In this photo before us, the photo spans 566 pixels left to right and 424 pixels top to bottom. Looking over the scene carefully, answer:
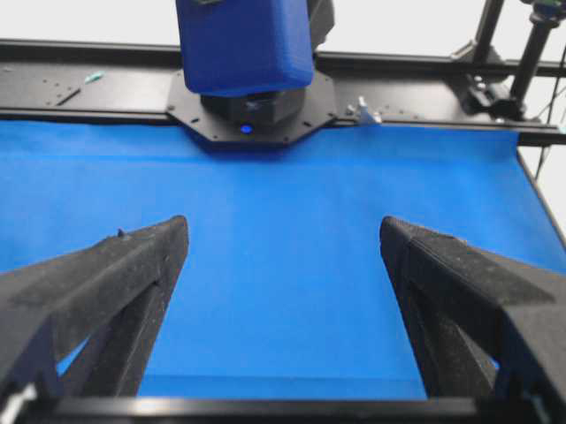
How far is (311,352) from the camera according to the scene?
44.4cm

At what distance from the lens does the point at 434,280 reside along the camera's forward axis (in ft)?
0.390

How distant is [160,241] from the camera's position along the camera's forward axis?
0.459ft

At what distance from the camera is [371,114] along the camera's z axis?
0.648m

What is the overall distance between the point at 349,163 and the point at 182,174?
184 millimetres

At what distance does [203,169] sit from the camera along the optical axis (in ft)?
1.987

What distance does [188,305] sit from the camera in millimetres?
472

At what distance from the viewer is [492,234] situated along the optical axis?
0.556 metres

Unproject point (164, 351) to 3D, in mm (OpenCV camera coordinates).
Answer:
(-85, 111, 438)

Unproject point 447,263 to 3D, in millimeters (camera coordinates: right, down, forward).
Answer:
(36, 11, 115)

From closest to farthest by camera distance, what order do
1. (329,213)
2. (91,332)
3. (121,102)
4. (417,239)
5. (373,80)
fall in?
1. (91,332)
2. (417,239)
3. (329,213)
4. (121,102)
5. (373,80)

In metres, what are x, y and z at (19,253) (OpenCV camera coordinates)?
(-0.228, 0.040, 0.505)

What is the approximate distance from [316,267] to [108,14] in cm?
60.7

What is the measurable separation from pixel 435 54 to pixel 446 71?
0.054m

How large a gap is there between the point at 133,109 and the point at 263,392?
1.245 feet

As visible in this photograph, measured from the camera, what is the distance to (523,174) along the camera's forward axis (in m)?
0.631

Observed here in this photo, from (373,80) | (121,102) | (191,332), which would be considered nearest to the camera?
(191,332)

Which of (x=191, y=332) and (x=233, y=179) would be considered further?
(x=233, y=179)

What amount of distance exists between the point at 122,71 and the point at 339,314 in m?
0.469

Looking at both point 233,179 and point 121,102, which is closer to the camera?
point 233,179

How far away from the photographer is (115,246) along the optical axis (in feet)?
0.425

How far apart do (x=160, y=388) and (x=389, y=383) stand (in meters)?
0.172

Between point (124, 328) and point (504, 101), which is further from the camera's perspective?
point (504, 101)
